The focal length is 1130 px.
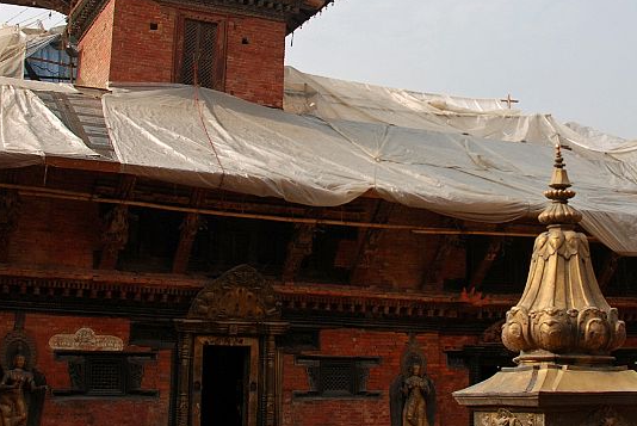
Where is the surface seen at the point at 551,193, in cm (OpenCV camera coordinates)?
(208, -16, 994)

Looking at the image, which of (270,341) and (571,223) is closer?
(571,223)

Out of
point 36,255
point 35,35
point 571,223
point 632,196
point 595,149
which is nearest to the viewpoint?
point 571,223

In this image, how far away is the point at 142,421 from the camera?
17.3 meters

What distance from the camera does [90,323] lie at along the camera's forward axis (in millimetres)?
17183

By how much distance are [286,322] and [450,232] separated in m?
3.05

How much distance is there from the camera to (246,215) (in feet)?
57.0

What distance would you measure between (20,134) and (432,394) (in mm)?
7788

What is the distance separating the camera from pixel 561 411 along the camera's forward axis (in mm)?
8958

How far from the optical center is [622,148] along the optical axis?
2393 centimetres

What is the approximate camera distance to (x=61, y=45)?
27596 mm

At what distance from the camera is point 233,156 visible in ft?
55.5

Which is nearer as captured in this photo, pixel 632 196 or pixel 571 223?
pixel 571 223

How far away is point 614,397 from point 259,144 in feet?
31.8

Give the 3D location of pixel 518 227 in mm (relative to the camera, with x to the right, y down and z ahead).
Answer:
(3380, 253, 18964)

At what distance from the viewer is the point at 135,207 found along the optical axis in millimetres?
17376

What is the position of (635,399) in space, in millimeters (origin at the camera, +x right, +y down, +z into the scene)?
(2588, 1529, 9143)

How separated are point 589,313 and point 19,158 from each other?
8.57 meters

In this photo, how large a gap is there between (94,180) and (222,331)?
3000 millimetres

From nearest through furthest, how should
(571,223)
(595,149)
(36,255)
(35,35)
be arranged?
1. (571,223)
2. (36,255)
3. (595,149)
4. (35,35)

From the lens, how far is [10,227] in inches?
653

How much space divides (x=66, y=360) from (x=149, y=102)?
4.22 meters

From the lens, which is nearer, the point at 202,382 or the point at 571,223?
the point at 571,223
